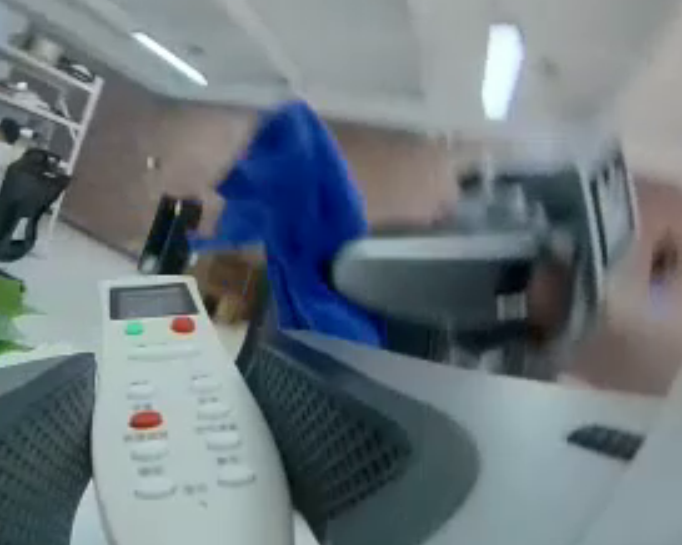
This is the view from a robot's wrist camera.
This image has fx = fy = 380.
which of the surface at (133, 68) and the surface at (88, 81) does the camera see from farther away
(1) the surface at (133, 68)
(2) the surface at (88, 81)
1

which of the surface at (321, 1) and the surface at (18, 191) does the camera see from farther away
(1) the surface at (18, 191)
(2) the surface at (321, 1)
2

which of the surface at (243, 306) and the surface at (66, 291) does the camera see from farther away
(1) the surface at (243, 306)
(2) the surface at (66, 291)
1

Where along the depth axis is the surface at (388, 143), counting from the camera?
(1) 2.0 m
(2) 4.3 m
(3) 0.9 m
2

Please estimate how far the surface at (388, 143) lies from the surface at (243, 306).
(1) 2.4 m
(2) 1.1 m
(3) 0.5 m
1

Let me check the distance from the surface at (321, 1) to the surface at (18, 191).
(1) 2.8 m
(2) 4.3 m
(3) 1.8 m
1

